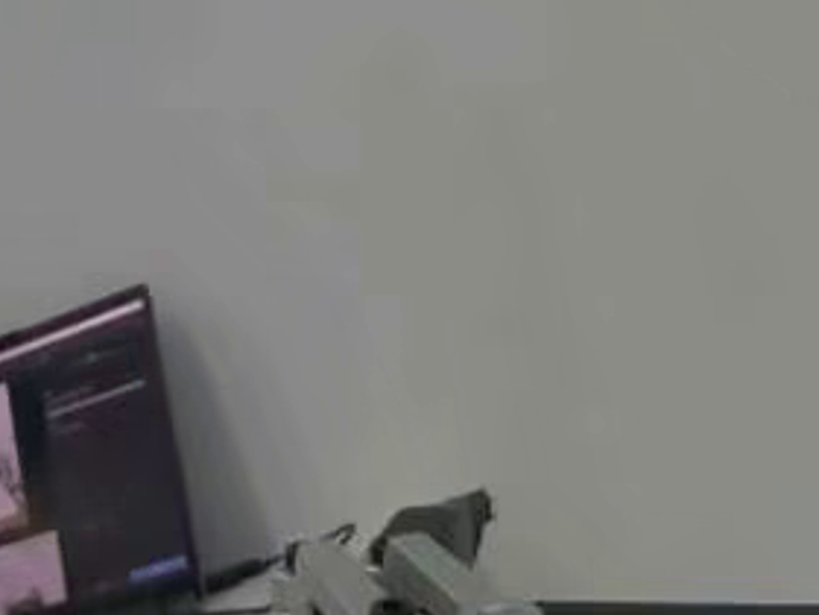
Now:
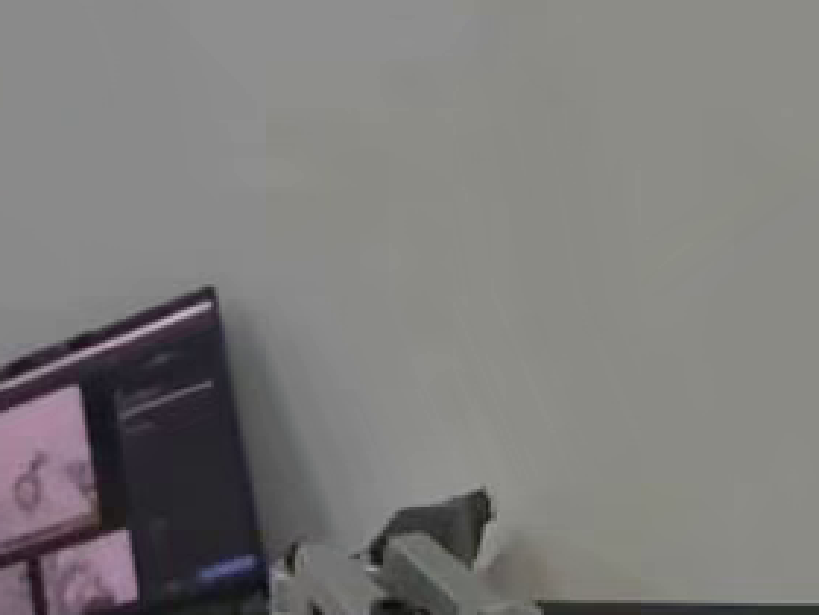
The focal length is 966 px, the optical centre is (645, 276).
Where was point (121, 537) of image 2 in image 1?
[49, 538]
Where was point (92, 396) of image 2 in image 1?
[20, 396]
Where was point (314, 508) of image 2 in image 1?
[251, 507]
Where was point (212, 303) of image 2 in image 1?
[144, 301]
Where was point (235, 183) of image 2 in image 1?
[168, 181]
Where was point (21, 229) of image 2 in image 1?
out of view
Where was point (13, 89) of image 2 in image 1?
out of view
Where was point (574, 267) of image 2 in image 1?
[510, 269]
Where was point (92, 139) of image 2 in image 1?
[20, 134]
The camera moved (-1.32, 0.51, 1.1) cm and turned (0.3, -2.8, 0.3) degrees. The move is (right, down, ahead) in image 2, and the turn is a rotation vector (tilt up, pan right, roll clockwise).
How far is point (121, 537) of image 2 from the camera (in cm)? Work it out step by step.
Same point in image 1: (49, 538)
Lens distortion: small
With the camera's turn undone = (49, 538) rotated by (-0.3, 2.8, -0.3) degrees = (113, 539)
Parallax in x = 113 - 121 = -8 px, too small to triangulate
Estimated depth ≈ 78.7 cm
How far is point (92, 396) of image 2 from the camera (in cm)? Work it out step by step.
Same point in image 1: (20, 396)
Lens distortion: small
With the camera's turn undone = (20, 396) rotated by (-0.3, 2.8, -0.3) degrees = (85, 401)
Parallax in x = 85 - 92 = -7 px, too small to triangulate
Estimated depth ≈ 80.6 cm
